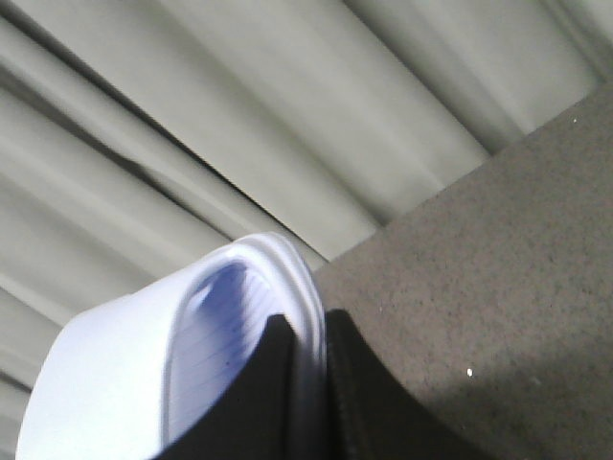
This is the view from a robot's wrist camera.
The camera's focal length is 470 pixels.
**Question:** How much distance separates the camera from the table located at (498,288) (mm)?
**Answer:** 436 millimetres.

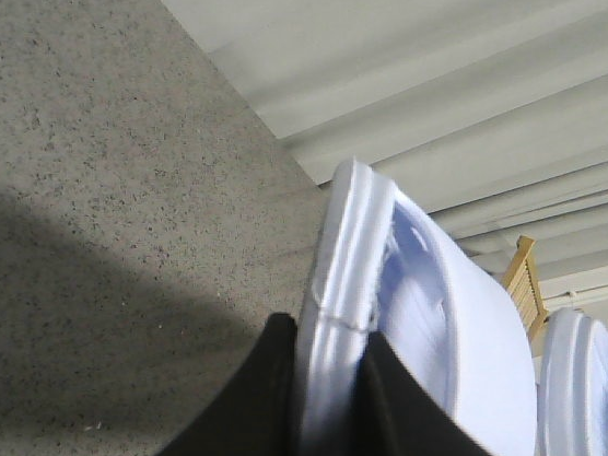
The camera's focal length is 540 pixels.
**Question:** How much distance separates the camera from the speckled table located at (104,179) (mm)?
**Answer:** 358 millimetres.

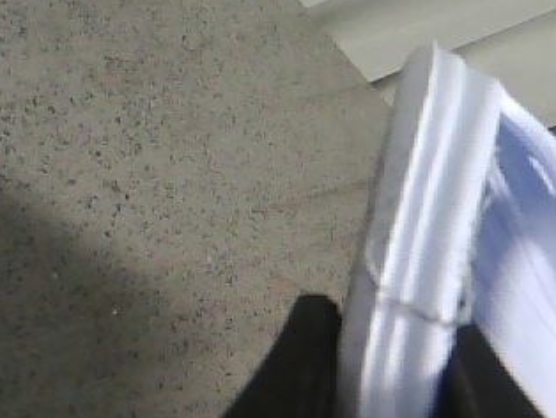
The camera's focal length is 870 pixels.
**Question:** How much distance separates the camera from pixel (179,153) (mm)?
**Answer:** 459 millimetres.

